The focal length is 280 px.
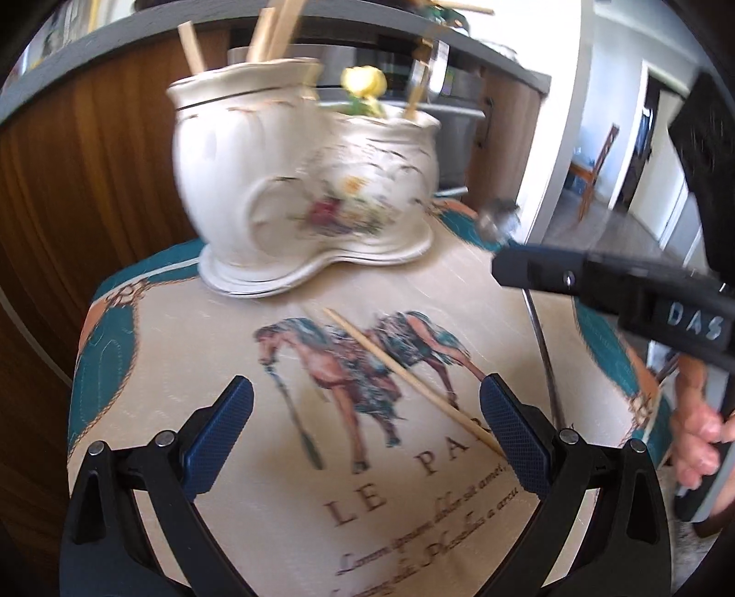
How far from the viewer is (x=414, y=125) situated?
0.138 metres

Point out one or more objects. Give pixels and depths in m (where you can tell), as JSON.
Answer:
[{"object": "chair", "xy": [597, 170]}, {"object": "white ceramic double holder", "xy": [299, 184], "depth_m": 0.136}]

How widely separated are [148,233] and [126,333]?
0.814 ft

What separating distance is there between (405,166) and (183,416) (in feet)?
0.638

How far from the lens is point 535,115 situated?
73.3 cm

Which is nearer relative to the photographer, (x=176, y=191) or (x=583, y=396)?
(x=583, y=396)

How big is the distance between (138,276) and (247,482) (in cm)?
20.2

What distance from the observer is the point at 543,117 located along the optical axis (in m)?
0.726

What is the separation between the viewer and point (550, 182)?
863 millimetres

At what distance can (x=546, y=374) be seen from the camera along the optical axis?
0.514 feet

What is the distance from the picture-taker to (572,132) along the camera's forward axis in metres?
0.741

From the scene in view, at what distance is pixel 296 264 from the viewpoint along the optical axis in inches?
7.28

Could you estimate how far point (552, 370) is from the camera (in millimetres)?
159

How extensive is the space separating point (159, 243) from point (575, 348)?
1.695 ft

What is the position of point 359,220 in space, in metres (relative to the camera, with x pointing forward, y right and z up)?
(0.174, -0.003, 0.051)

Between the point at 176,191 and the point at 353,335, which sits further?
the point at 176,191

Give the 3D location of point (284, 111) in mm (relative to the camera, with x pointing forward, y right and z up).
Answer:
(110, -38, 91)

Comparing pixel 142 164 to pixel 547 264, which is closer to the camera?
pixel 547 264
